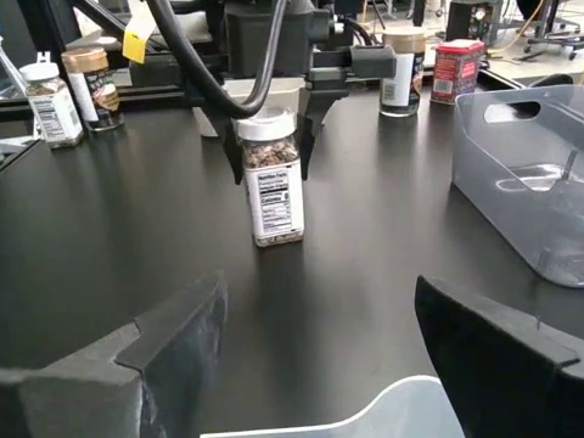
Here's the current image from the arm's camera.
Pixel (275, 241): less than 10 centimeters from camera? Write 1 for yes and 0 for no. 0
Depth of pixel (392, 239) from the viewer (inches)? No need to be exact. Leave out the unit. 13
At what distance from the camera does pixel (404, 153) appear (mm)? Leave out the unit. 482
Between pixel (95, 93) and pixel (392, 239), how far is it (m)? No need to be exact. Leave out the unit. 0.51
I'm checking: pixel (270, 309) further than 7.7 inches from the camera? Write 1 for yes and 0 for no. 1
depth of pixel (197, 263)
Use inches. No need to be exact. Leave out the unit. 13
